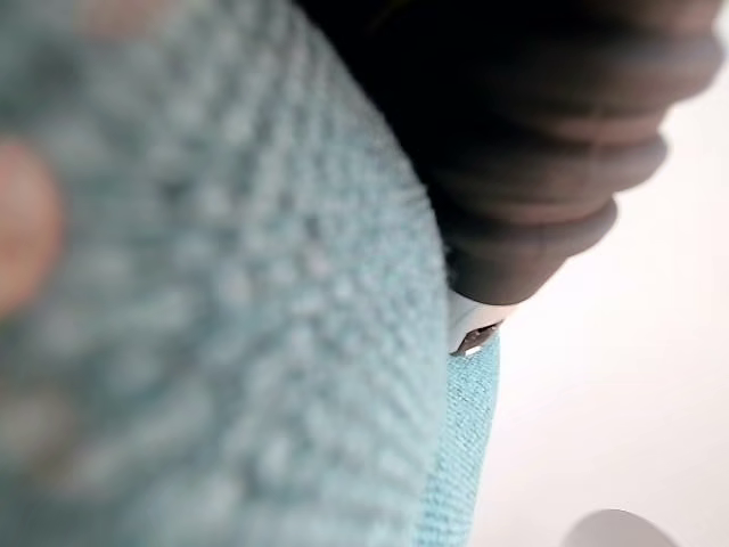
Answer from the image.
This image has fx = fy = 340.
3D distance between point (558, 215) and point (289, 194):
2.7in
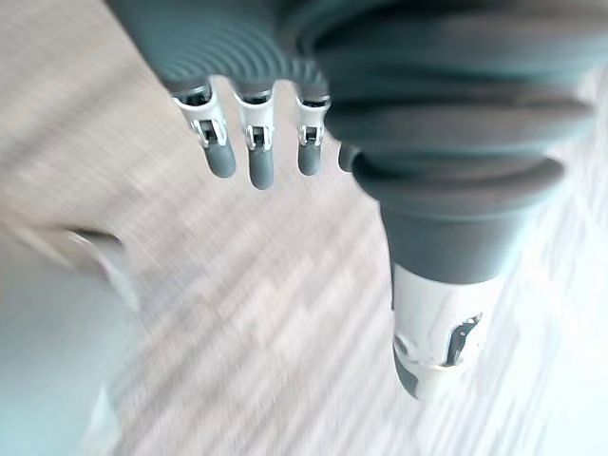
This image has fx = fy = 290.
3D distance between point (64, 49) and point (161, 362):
20.3in
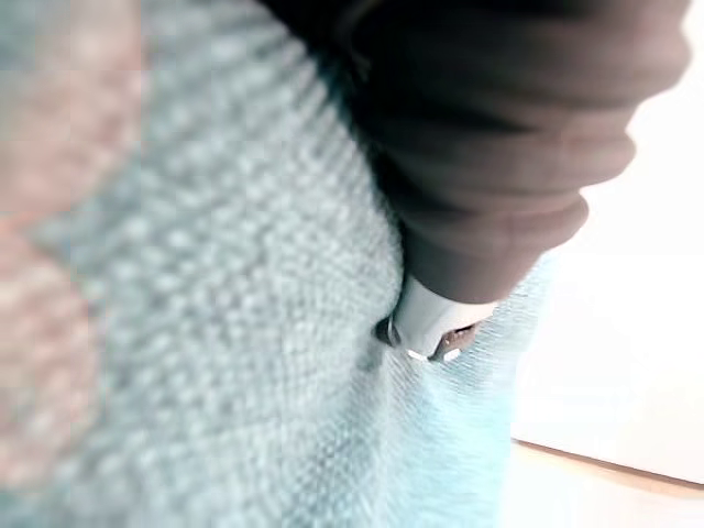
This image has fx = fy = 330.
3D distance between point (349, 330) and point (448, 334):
1.1in
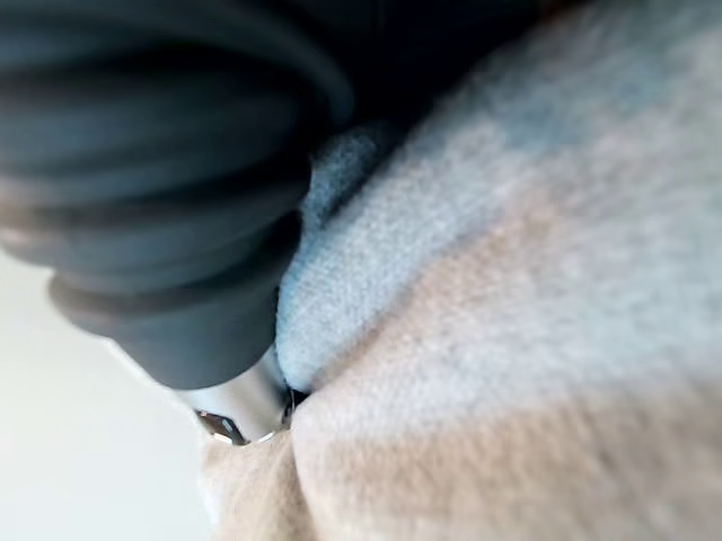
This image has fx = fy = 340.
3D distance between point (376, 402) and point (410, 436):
0.4in
